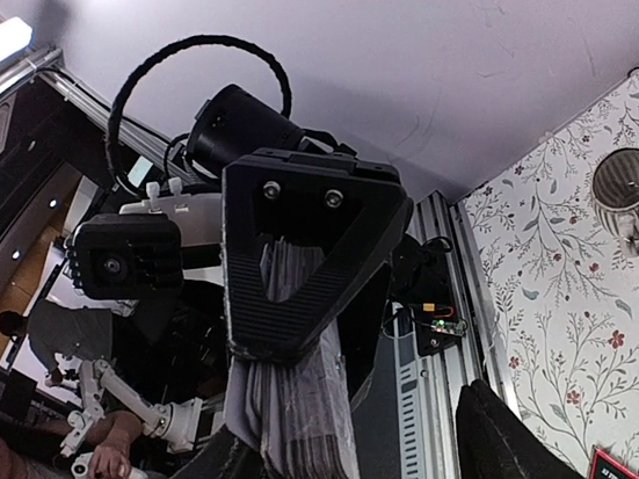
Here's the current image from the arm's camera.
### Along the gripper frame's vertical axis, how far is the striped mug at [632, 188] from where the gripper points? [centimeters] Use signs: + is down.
6.8

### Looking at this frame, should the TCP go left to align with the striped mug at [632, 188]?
No.

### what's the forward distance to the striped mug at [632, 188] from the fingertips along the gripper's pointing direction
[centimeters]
29.3

